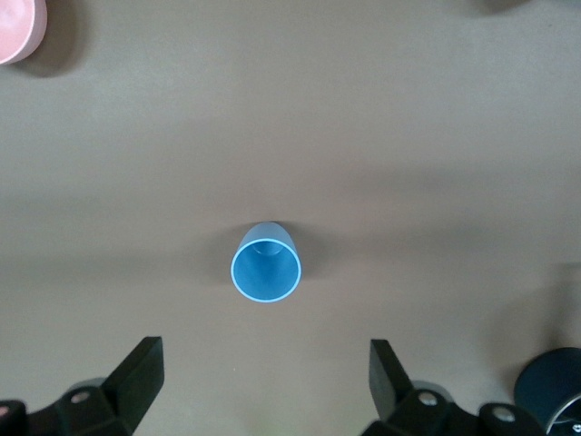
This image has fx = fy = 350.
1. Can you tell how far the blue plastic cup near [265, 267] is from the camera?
About 47.9 centimetres from the camera.
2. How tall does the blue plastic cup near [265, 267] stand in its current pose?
I'd say 10.2 centimetres.
